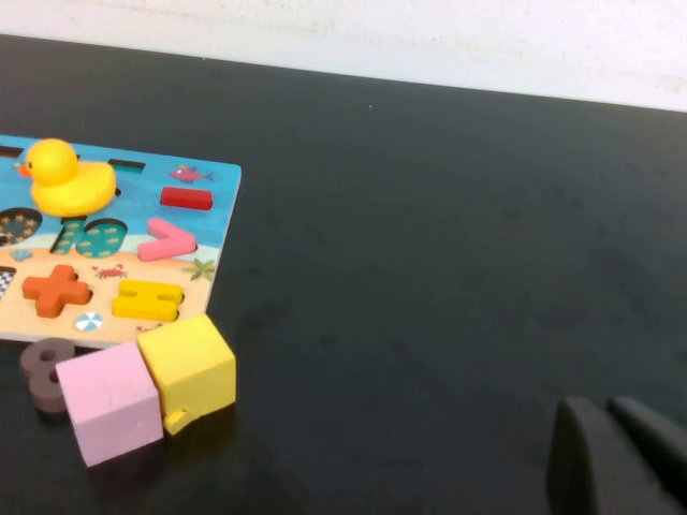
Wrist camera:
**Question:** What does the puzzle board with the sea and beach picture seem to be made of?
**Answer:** It seems to be made of painted or printed wood.

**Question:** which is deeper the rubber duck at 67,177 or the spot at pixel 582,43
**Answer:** spot at pixel 582,43

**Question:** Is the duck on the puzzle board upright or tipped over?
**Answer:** The duck is upright.

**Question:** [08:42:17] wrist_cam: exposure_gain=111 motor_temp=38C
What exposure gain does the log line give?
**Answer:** The log line gives an exposure gain of 111.

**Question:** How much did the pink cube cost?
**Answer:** The photo can't show that.

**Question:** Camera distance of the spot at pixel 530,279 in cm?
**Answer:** 41.7

